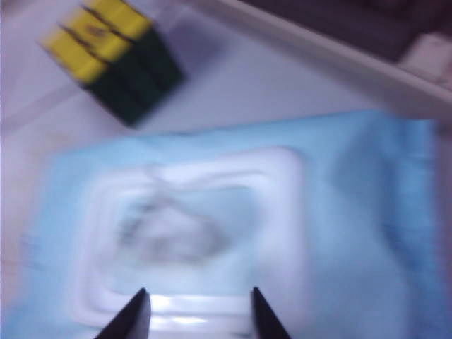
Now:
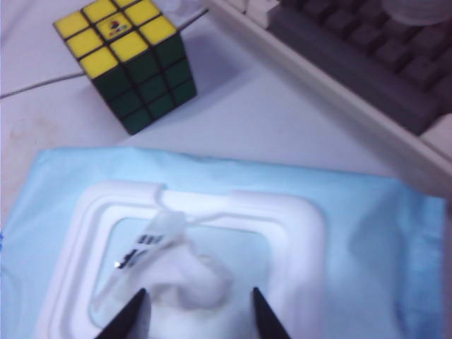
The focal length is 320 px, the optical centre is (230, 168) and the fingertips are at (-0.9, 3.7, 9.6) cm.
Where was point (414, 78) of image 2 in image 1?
[385, 7]
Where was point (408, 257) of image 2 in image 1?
[395, 181]
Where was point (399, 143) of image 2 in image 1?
[378, 74]
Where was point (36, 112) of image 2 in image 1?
[46, 128]
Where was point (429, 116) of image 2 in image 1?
[404, 40]
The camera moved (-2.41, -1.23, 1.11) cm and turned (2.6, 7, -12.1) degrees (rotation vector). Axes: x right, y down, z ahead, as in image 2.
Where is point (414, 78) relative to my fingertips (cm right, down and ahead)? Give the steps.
In image 1: (385, 7)
Lens distortion: small
With the camera's turn undone = (385, 7) rotated by (-2.6, -7, 12.1) degrees = (363, 62)
Disparity in x = 363 - 414 = -51 px
Pixels from centre = 363 - 230 = 133 px
Depth = (focal length * move right - pixels from centre * move ahead) / disparity = (320 * (-2.41) - 133 * 1.11) / (-51) = (-771.2 - 147.63) / (-51) = -918.83 / (-51) = 18.0 cm
Right of the camera = (x - centre x) * depth / focal length = (414 - 230) * 18.0 / 320 = 10.3 cm
Down from the camera = (y - centre y) * depth / focal length = (78 - 168) * 18.0 / 320 = -5.1 cm
From the fingertips = (right, down, depth) - fingertips = (10.3, -5.1, 18.0) - (-0.9, 3.7, 9.6) = (11.2, -8.8, 8.4) cm
Between the fingers? no
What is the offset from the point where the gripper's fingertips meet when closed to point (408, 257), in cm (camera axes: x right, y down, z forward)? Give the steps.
In image 1: (395, 181)
Lens distortion: small
With the camera's turn undone = (395, 181) rotated by (-2.6, -7, 12.1) degrees = (342, 223)
Disparity in x = 342 - 408 = -66 px
Pixels from centre = 342 - 230 = 112 px
Depth = (focal length * move right - pixels from centre * move ahead) / disparity = (320 * (-2.41) - 112 * 1.11) / (-66) = (-771.2 - 124.32) / (-66) = -895.52 / (-66) = 13.6 cm
Right of the camera = (x - centre x) * depth / focal length = (408 - 230) * 13.6 / 320 = 7.6 cm
Down from the camera = (y - centre y) * depth / focal length = (257 - 168) * 13.6 / 320 = 3.8 cm
From the fingertips = (right, down, depth) - fingertips = (7.6, 3.8, 13.6) - (-0.9, 3.7, 9.6) = (8.5, 0.1, 4.0) cm
Between the fingers? no
